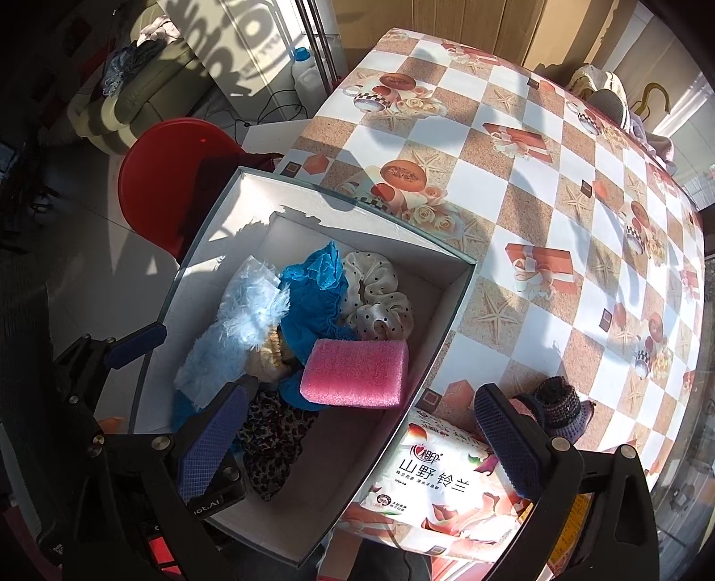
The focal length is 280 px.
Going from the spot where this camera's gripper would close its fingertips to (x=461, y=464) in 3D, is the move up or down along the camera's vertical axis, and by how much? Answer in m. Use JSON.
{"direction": "down", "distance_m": 0.091}

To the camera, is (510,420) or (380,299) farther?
(380,299)

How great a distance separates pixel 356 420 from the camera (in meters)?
0.26

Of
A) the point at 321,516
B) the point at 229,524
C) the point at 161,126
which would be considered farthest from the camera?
the point at 161,126

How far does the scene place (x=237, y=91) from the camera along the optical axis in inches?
29.75

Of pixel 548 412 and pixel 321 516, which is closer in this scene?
pixel 548 412

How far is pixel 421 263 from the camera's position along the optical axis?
0.743 ft

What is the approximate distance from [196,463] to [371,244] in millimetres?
219

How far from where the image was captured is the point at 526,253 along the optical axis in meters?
0.26

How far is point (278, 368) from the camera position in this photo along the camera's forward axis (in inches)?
9.00

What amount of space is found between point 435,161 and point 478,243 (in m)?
0.11

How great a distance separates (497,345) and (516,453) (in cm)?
19.8

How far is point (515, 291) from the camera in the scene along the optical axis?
257 millimetres

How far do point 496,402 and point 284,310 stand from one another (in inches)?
6.75

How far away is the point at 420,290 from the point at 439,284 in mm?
21

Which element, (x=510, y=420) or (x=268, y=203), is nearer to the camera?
(x=510, y=420)

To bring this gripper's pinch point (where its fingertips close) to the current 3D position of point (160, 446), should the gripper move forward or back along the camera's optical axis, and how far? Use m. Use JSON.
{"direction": "back", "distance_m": 0.066}

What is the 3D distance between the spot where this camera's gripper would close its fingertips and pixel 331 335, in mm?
96

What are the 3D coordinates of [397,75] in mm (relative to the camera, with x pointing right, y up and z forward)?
(55, 338, 298)

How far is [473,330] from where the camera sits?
0.26 metres

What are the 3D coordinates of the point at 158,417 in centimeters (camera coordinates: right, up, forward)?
(-21.4, -11.8, 21.6)

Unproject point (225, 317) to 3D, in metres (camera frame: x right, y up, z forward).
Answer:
(-0.107, -0.010, 0.201)

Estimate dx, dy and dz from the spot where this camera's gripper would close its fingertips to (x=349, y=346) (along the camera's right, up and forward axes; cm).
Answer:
(-0.9, 0.9, 5.4)

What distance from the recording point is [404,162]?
284 millimetres

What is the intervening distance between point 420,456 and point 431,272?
0.511 feet

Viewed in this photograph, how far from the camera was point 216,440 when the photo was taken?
85mm

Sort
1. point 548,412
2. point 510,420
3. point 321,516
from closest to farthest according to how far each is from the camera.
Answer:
point 510,420 → point 548,412 → point 321,516
